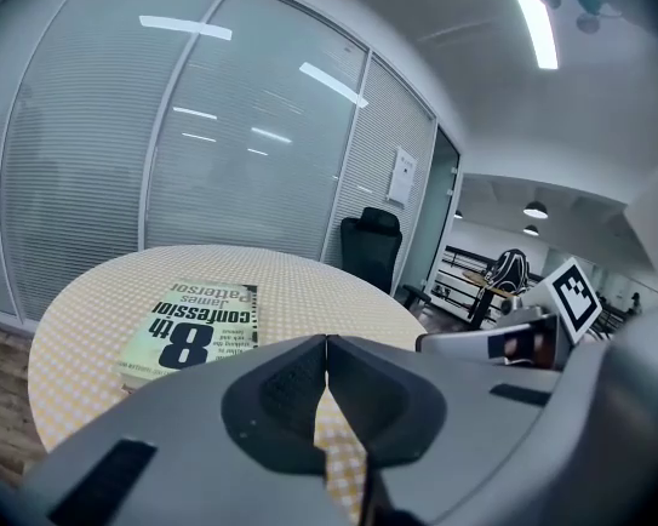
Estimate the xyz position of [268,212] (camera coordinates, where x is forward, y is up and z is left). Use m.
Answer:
(0.987, 0.286, 0.345)

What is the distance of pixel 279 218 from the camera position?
103.5cm

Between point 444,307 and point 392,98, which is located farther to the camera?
point 444,307

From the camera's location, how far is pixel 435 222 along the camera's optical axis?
7.570 feet

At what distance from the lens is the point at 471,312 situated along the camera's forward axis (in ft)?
7.30

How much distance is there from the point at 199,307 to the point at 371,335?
0.38 meters

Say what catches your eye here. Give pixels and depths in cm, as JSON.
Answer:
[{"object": "book", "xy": [190, 322], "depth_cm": 22.3}]

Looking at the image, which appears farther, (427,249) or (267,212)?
(427,249)

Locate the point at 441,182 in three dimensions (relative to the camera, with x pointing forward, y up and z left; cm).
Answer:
(217.3, 107.9, -156.0)

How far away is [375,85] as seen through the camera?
1026mm

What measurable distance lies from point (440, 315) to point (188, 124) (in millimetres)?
3238

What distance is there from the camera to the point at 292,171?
3.201 ft

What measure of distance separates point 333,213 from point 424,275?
1971 mm

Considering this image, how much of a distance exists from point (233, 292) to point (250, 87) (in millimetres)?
1044

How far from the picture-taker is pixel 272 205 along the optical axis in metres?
0.98

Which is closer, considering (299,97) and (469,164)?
(299,97)

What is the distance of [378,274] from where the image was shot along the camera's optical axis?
1366mm

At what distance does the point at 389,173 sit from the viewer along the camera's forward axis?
1.40 meters
